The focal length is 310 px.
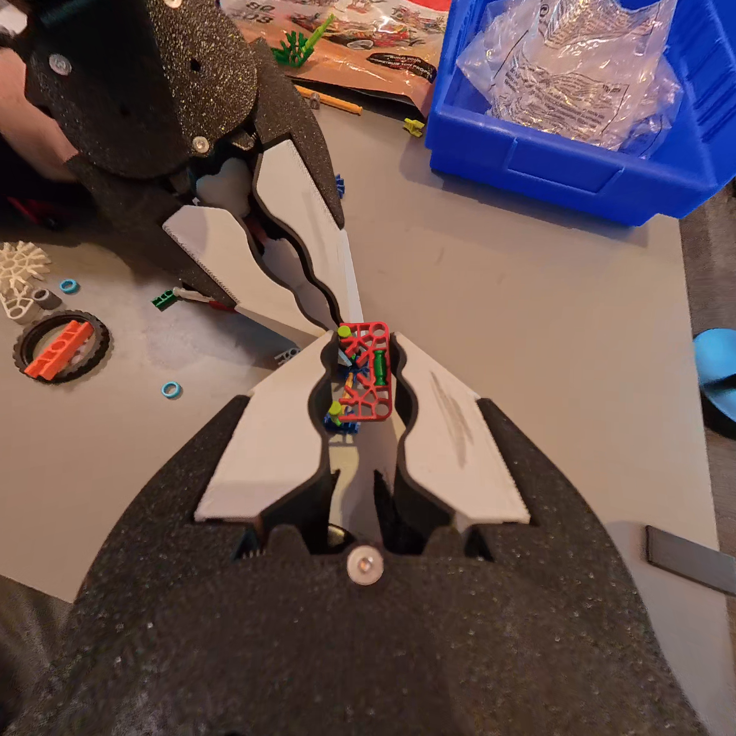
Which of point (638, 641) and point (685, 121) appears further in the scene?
point (685, 121)

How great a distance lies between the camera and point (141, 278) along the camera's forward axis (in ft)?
0.673

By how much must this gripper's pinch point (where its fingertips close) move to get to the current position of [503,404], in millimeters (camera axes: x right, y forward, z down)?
(83, 39, 38)

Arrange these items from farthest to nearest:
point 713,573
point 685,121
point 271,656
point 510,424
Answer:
point 685,121
point 713,573
point 510,424
point 271,656

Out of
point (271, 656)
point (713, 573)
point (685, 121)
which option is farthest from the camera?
point (685, 121)

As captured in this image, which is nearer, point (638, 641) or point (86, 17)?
point (638, 641)

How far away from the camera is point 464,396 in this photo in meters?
0.095

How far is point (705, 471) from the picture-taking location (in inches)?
7.22

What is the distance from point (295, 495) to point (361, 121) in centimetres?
34.7

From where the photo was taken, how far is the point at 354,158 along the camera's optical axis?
27.2 centimetres

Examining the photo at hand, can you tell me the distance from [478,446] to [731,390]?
4.769 feet

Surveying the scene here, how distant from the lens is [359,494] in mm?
164

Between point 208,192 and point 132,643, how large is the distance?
0.160 metres

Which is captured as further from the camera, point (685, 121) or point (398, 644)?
point (685, 121)

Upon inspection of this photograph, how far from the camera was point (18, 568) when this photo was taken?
5.50 inches

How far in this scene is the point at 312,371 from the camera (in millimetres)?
106

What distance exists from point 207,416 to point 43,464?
0.080 m

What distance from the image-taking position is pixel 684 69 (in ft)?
0.906

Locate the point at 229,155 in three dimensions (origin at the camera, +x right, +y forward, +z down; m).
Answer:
(-0.061, 0.135, -0.093)

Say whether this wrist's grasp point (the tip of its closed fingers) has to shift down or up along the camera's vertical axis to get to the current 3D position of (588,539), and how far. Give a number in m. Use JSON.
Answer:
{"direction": "down", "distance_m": 0.048}

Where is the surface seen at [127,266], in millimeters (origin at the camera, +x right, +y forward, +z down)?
(-162, 208, -68)

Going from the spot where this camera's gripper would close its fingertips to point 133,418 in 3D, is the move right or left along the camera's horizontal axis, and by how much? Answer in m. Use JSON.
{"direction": "left", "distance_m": 0.130}

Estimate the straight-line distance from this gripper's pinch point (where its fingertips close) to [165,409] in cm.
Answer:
12.2

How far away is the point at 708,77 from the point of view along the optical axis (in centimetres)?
24.6

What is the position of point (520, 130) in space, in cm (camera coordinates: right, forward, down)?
(10.8, 21.8, -16.8)

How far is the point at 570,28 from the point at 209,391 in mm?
430

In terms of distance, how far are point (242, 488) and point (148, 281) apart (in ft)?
0.655
